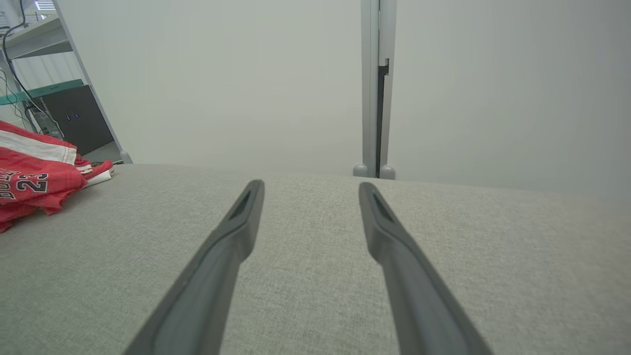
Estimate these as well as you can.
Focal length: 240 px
[request] how far is it point x=137, y=159 to point x=316, y=106
Measure in m.
[reply] 0.824
[request] Which sits closer to the camera, point x=316, y=106 or point x=137, y=159, in this frame?
[reply] point x=316, y=106
[request] Is point x=468, y=331 more remote from the camera than point x=176, y=18?
[reply] No
[request] Kindly provide the distance between point x=393, y=257 and point x=370, y=298. Measure in m.
[reply] 0.133
[request] Say the depth of point x=370, y=298. Measure in m.
[reply] 0.183
[request] Please report how much more distance separates the camera from point x=523, y=278 than from point x=393, y=257. Measure in m.
[reply] 0.113
